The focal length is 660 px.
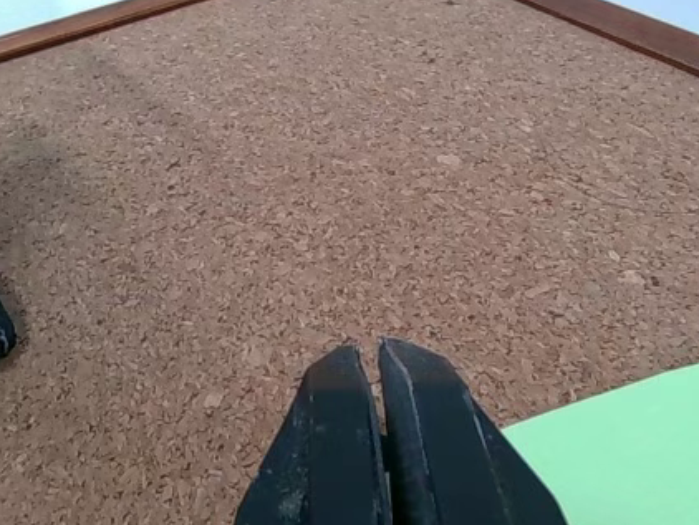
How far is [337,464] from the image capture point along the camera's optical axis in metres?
0.07

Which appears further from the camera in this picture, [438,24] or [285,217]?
[438,24]

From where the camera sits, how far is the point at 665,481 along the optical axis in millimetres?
100

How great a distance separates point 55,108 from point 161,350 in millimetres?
113

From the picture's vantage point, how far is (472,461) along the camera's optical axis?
70 millimetres

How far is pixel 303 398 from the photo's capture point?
82 millimetres

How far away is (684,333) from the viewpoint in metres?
0.12

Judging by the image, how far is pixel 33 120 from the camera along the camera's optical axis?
19.3 cm

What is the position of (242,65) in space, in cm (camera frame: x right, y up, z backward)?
(-3.5, 6.3, -21.2)

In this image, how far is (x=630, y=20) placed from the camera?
21.7cm

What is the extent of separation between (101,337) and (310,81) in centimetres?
10.9

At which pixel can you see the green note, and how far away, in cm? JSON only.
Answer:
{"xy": [665, 512], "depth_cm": 9.7}

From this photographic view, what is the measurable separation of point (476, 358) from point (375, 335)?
19 millimetres

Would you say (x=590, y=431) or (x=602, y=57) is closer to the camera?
(x=590, y=431)

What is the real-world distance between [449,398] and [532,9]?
0.625 feet

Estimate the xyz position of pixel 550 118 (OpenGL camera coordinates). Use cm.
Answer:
(5.3, 3.8, -17.9)

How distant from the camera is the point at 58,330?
0.13m

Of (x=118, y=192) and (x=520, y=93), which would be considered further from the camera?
(x=520, y=93)
